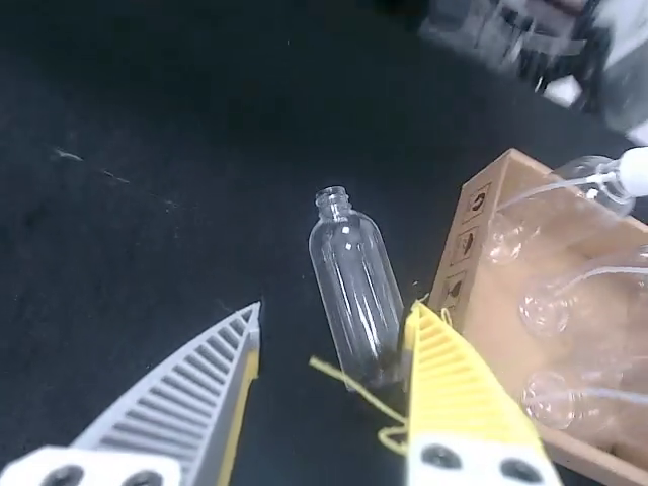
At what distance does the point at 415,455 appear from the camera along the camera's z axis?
7.5 cm

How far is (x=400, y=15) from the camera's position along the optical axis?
345 millimetres

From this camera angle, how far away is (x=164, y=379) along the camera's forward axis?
0.095m

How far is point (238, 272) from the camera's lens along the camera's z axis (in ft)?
0.853

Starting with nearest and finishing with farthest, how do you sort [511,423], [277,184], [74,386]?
[511,423] < [74,386] < [277,184]

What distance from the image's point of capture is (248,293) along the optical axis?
25.8 cm

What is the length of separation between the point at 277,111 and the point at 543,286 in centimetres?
20.8

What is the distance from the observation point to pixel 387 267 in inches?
9.43

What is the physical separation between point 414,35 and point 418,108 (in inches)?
2.42

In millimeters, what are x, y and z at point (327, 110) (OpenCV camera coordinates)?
(10, -84, 306)

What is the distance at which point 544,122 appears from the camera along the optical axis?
1.147 ft

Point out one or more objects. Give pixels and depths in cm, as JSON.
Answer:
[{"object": "bare bottle", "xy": [354, 294], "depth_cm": 23.4}]

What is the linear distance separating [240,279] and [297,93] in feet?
0.428

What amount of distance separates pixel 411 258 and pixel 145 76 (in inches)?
7.82

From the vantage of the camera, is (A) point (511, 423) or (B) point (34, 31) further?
(B) point (34, 31)

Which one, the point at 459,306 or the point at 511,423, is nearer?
the point at 511,423

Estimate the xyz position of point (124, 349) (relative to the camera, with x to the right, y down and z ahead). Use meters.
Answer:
(-0.096, 0.058, 0.235)

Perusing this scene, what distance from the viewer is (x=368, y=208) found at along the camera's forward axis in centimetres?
29.2
